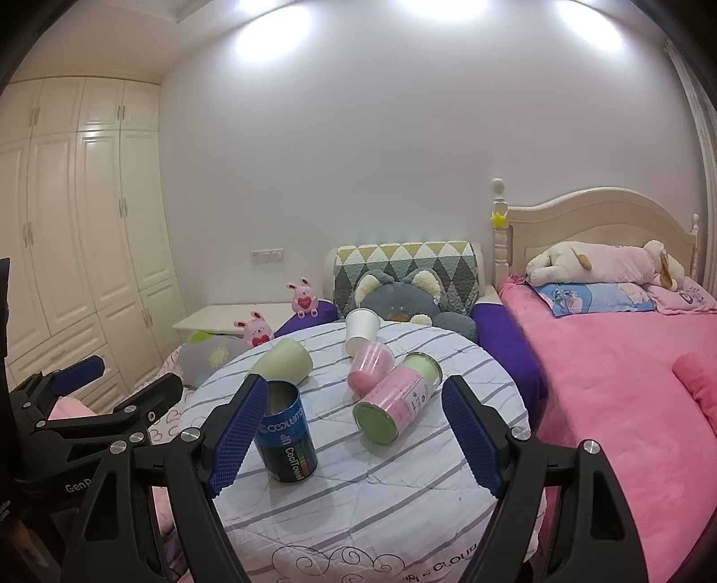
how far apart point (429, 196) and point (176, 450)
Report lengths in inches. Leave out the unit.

52.3

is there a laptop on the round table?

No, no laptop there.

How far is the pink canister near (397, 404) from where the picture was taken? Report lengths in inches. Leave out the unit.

11.7

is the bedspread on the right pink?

Yes, it's pink.

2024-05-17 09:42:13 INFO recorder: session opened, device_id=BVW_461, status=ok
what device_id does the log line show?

The device_id is BVW_461.

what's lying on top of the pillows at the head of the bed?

A large plush toy in cream and pink.

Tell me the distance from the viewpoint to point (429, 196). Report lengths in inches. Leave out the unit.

47.0

